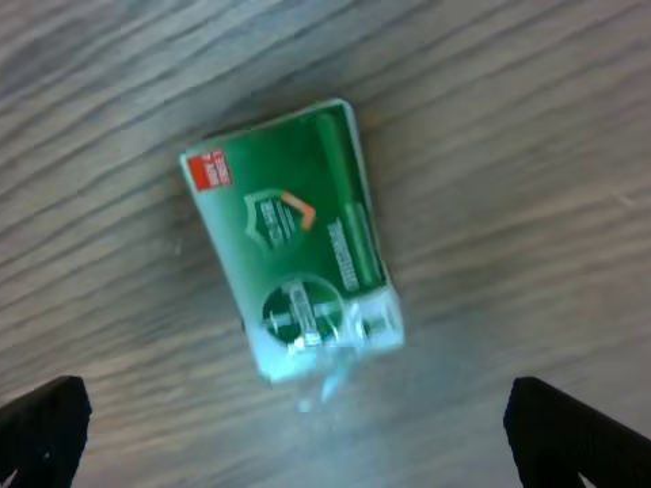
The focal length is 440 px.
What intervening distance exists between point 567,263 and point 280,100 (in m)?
0.13

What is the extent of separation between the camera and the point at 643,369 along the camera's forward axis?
20.7cm

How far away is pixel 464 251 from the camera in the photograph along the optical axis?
0.591 ft

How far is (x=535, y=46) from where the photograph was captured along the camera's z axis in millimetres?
156

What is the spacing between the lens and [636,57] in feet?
0.53

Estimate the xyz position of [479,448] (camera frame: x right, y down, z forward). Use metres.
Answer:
(0.073, 0.097, 0.216)

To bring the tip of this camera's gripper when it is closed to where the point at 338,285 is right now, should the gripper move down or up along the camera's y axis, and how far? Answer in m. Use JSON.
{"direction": "up", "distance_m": 0.020}

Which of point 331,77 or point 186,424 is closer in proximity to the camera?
point 331,77

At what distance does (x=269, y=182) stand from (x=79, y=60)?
0.265ft

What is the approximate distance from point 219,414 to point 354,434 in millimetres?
64

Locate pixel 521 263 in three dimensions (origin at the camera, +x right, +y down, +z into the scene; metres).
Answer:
(0.079, 0.008, 0.184)

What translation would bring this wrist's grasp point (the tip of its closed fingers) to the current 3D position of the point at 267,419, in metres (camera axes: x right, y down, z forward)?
(-0.019, 0.046, 0.106)

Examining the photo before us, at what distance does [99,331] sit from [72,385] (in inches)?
3.98

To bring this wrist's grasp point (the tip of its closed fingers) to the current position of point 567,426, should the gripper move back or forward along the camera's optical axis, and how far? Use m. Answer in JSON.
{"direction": "back", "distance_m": 0.018}

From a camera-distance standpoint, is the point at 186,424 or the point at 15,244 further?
the point at 186,424

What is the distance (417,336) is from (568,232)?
0.07m

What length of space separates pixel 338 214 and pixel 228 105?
2.23 inches

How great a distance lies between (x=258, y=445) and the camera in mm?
206

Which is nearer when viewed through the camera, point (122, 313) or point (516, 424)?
point (516, 424)

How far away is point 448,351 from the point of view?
196 mm

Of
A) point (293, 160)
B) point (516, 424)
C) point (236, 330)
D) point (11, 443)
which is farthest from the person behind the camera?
point (236, 330)

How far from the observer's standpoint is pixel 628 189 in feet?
0.58

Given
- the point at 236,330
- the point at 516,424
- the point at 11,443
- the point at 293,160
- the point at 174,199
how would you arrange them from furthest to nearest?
the point at 236,330 > the point at 174,199 > the point at 293,160 > the point at 516,424 > the point at 11,443

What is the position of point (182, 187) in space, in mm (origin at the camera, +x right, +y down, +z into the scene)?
(-54, -21, 162)

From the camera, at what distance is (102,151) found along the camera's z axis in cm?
15.5

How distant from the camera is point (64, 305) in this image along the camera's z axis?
0.17 m

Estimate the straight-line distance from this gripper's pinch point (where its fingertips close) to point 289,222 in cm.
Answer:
6.3
